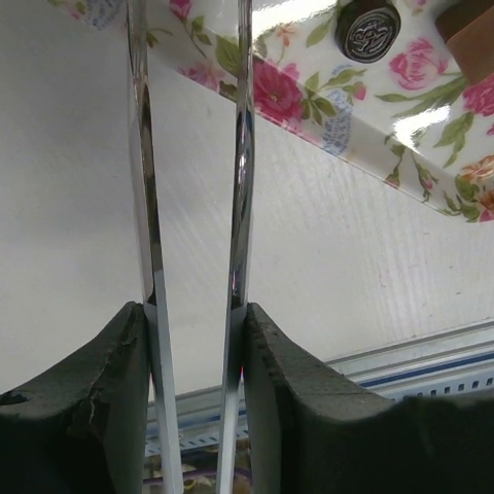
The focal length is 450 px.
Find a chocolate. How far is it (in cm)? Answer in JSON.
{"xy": [368, 40], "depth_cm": 13.3}
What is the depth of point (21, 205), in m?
0.185
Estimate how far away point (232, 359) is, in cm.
11.9
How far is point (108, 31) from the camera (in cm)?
13.5
